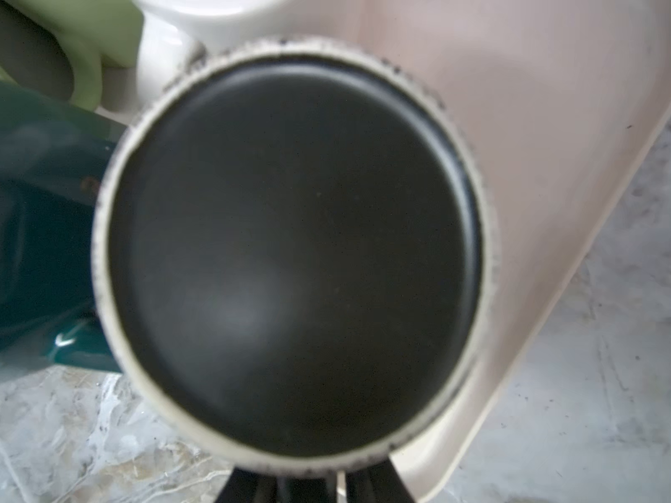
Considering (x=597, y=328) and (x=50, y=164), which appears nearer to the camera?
(x=50, y=164)

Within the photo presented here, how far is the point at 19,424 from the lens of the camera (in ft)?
0.521

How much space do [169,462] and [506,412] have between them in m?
0.195

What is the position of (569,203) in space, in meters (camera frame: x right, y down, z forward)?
(0.114, -0.022, 0.148)

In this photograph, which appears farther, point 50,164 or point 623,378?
point 623,378

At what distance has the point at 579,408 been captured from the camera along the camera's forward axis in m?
0.161

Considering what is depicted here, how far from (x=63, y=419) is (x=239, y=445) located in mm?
194

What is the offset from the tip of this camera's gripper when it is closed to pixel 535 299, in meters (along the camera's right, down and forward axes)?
(0.105, -0.028, 0.052)

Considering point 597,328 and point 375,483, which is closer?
point 375,483

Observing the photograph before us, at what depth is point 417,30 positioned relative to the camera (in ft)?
0.459

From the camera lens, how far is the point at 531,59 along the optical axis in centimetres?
14.2

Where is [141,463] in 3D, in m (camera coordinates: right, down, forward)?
(-0.117, 0.119, 0.162)

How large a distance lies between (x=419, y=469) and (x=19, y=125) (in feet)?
0.677

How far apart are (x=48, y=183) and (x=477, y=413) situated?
18.9 cm

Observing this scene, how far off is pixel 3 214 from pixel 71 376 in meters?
0.158

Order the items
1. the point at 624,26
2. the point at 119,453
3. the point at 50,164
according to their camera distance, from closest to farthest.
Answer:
1. the point at 50,164
2. the point at 624,26
3. the point at 119,453

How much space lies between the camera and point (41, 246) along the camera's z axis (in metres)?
0.057

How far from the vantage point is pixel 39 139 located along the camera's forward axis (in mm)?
61

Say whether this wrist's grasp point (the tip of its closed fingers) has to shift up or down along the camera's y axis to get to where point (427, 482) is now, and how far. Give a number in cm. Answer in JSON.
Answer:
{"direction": "down", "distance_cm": 6.4}

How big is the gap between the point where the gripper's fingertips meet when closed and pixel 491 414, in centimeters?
11.6

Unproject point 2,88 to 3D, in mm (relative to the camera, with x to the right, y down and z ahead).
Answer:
(-78, -36, 60)

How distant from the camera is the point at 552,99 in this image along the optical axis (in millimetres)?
143

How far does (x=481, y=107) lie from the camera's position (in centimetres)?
14.4

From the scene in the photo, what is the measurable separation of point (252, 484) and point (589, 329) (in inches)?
7.01

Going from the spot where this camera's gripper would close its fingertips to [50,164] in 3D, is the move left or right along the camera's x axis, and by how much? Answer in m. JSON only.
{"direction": "left", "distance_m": 0.060}

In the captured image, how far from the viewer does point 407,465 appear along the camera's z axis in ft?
0.522

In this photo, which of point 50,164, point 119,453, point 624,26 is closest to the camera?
point 50,164
